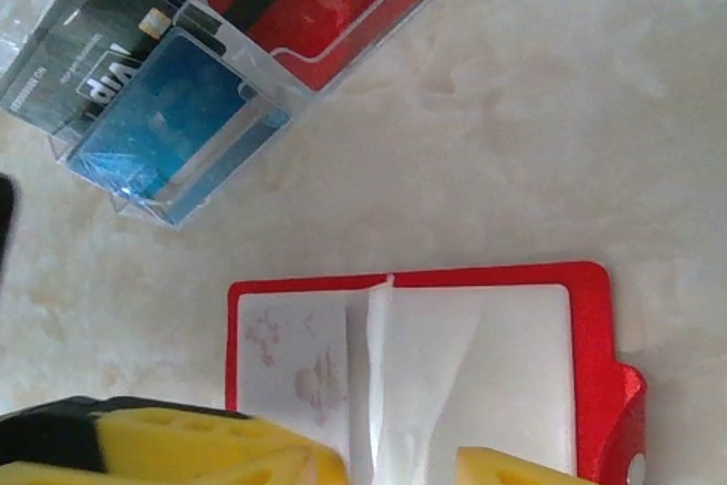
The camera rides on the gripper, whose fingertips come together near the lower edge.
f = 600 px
In the end effector's frame, what is the left/right and up/down move toward the credit cards seen at x=176, y=113?
Answer:
8.3 cm to the left and 1.6 cm up in the gripper frame.
How big is the sideways gap from the hand to the small red bifold card holder seen at x=505, y=366, and which way?
Answer:
Something like 3.9 cm to the right.
Find the distance between the credit cards seen at x=176, y=113 and the camera.
Answer:
Its depth is about 24.3 cm.
What is the depth value of the small red bifold card holder seen at x=505, y=366?
Answer:
19.2 cm, roughly.
